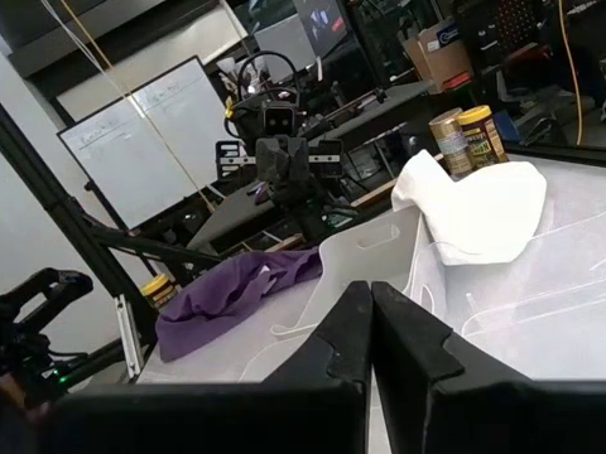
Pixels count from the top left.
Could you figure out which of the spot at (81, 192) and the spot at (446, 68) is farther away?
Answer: the spot at (81, 192)
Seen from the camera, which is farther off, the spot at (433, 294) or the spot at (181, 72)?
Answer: the spot at (181, 72)
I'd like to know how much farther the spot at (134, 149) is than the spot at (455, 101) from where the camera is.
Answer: 95 cm
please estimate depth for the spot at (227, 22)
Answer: 351 cm
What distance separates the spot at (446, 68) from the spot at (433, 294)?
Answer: 234 cm
